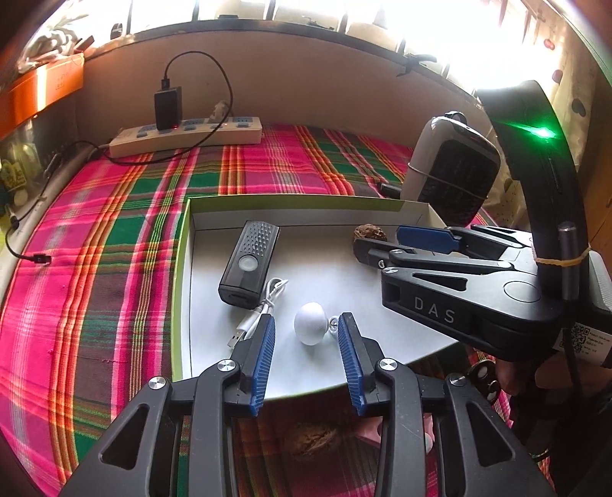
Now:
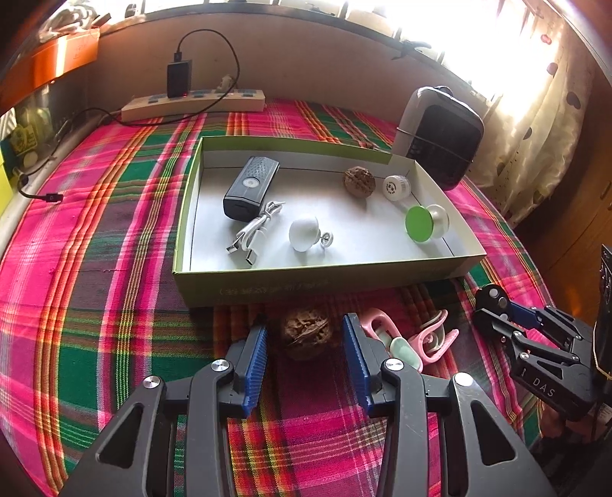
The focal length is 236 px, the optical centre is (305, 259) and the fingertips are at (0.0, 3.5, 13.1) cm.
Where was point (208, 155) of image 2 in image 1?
[199, 217]
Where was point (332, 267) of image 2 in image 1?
[341, 385]
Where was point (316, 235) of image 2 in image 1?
[324, 329]
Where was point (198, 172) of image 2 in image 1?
[189, 242]
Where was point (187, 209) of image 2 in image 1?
[180, 293]
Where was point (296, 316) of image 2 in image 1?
[306, 432]
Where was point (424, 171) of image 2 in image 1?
[438, 216]
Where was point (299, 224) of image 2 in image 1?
[305, 320]
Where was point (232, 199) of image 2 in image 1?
[228, 289]
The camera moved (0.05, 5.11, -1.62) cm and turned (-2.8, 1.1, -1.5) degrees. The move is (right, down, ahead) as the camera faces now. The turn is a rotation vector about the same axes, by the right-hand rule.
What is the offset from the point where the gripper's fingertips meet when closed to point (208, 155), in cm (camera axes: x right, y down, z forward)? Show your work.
Same point in image 1: (199, 217)
Lens distortion: too large to triangulate
Depth ≈ 19.0 cm
Right of the camera ≈ -9.0 cm
Down from the camera ≈ -9.7 cm
From the fingertips = (right, down, depth) − fingertips = (-9.0, -9.7, 19.0) − (0.0, 3.5, 13.1) = (-9.0, -13.2, 5.9) cm
If I closed now, would that point be between the fingertips? no
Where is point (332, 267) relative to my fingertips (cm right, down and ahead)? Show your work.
Same point in image 1: (341, 385)
Lens distortion: too large to triangulate
Depth ≈ 11.8 cm
Right of the camera = (x − centre x) × depth / focal length = (332 − 305) × 11.8 / 236 = 1.4 cm
Down from the camera = (y − centre y) × depth / focal length = (267 − 259) × 11.8 / 236 = 0.4 cm
From the fingertips = (right, down, depth) − fingertips = (1.4, 0.4, 11.8) − (0.0, 3.5, 13.1) = (1.4, -3.1, -1.3) cm
If I closed now, would that point be between the fingertips? no
